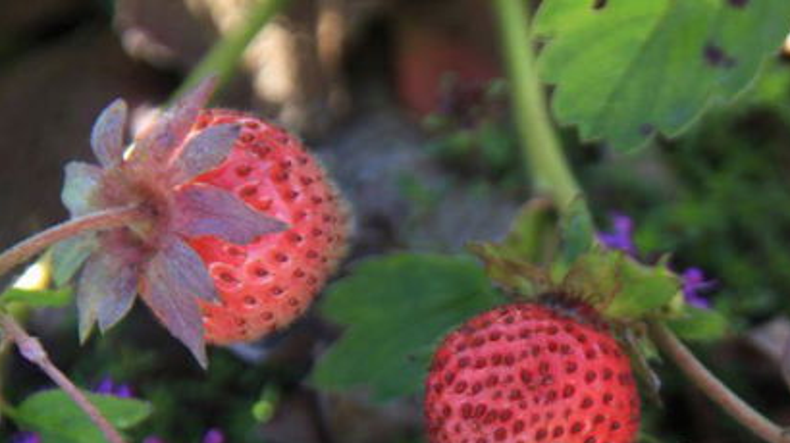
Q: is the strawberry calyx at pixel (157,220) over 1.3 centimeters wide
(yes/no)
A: yes
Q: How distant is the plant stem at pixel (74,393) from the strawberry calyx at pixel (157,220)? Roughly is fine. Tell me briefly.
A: Approximately 2 centimeters.
